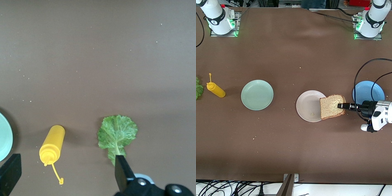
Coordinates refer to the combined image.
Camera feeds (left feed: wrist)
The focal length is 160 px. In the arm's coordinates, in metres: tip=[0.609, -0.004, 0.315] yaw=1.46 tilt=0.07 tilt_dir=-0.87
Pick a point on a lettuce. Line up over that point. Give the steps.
Lettuce: pixel (117, 131)
Where the gripper would land: (80, 102)
Gap right in the picture ≈ 0.107 m
Gap up in the picture ≈ -0.085 m
Picture right, in the arm's axes = (cos(yaw), sin(yaw)) = (cos(1.46), sin(1.46)) = (0.111, 0.994)
Picture up, in the arm's axes = (-sin(yaw), cos(yaw)) = (-0.994, 0.111)
Move = gap right × picture right + gap up × picture up = 0.107 × (0.111, 0.994) + (-0.085) × (-0.994, 0.111) = (0.096, 0.097) m
Goal = tip + move = (0.609, -0.004) + (0.096, 0.097) = (0.705, 0.093) m
Length of the move = √(0.096² + 0.097²) = 0.136 m
Lined up before the move (within 0.02 m)? 0.136 ≥ 0.02, so no
